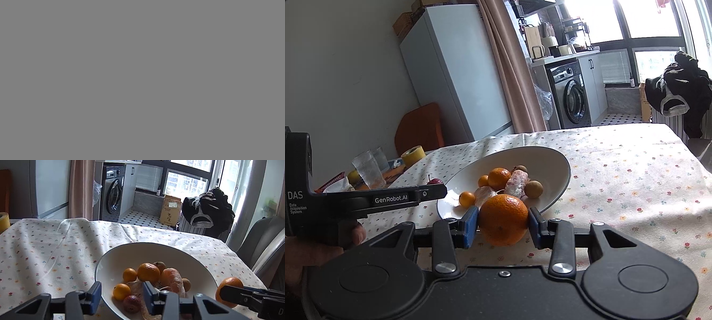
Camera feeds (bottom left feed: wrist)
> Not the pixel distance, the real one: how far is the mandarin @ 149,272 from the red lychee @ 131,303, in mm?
Approx. 61 mm.
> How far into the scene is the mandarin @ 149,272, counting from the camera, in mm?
Approx. 247 mm.
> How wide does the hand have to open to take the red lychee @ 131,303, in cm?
Approx. 2.5 cm.
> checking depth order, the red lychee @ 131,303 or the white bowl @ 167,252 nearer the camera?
The red lychee.
